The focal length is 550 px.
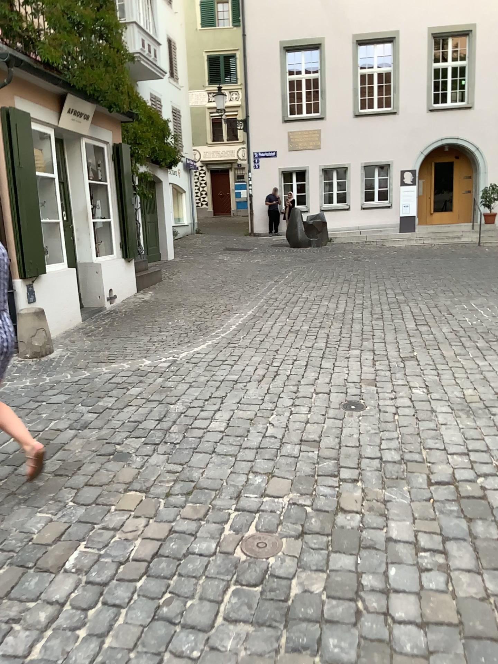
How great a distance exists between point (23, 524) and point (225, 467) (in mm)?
1109

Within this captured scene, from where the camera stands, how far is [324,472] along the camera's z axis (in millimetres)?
3139

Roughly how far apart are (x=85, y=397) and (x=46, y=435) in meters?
0.71

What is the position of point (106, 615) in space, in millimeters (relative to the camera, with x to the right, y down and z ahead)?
(-546, 1081, 2104)

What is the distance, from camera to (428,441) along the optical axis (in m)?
3.45

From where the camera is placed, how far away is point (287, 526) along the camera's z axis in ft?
8.66

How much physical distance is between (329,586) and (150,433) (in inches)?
72.1

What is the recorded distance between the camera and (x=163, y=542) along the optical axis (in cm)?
254

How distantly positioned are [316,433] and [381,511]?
3.16ft

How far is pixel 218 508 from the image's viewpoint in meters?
2.81

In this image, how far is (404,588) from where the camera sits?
219 cm

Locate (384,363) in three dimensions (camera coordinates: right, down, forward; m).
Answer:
(1.20, 0.30, 4.96)

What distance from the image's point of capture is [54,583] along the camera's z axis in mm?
2279

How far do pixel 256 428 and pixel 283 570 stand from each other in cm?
148

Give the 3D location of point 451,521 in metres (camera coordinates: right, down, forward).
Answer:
(0.95, 0.91, 2.63)

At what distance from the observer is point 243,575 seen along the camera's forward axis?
7.55ft

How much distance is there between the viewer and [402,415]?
3861 mm
